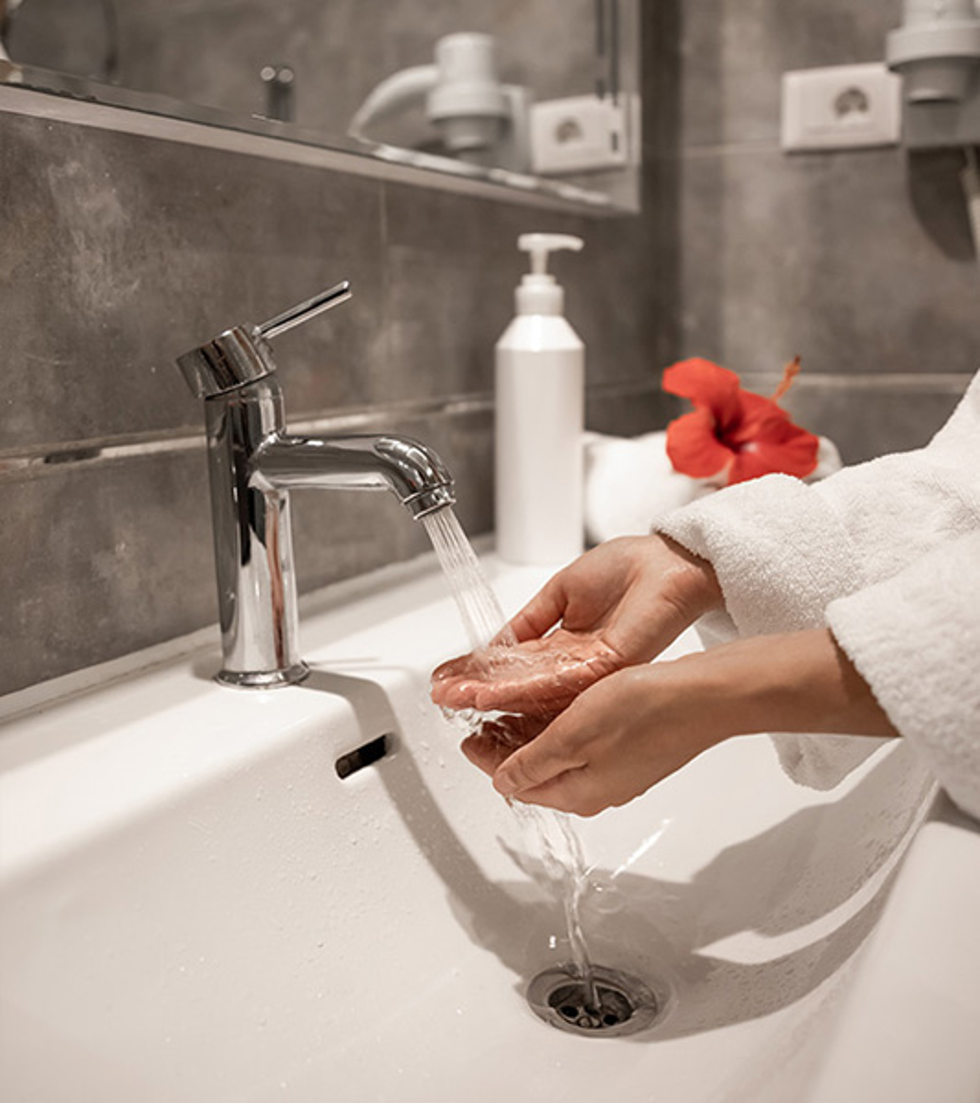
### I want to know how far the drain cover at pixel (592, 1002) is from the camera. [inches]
33.8

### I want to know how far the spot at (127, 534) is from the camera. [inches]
36.1

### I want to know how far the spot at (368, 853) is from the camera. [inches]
34.6

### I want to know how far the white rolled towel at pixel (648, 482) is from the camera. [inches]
45.8

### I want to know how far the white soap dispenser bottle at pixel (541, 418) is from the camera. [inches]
44.5

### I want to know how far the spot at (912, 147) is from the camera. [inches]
51.3

